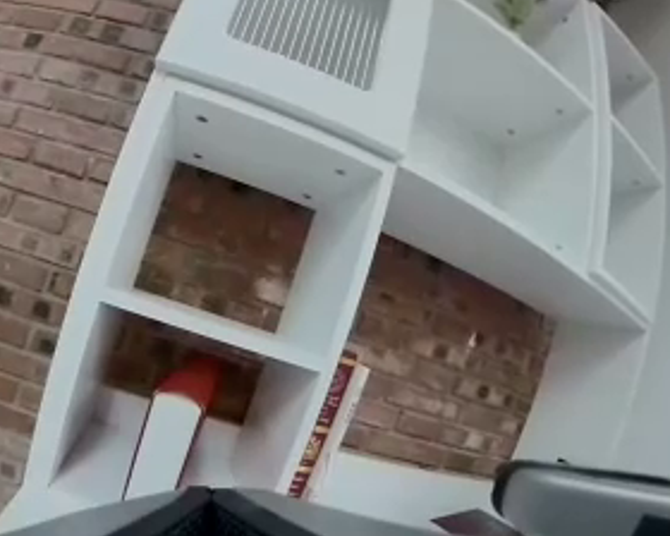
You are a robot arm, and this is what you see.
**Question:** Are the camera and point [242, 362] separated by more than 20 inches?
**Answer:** yes

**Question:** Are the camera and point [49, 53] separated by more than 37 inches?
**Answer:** no

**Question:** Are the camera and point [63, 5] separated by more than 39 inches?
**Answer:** no

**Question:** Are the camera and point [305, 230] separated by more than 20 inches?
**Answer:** yes

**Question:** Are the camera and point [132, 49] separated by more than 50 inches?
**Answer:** no

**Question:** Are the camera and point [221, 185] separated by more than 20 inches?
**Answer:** yes

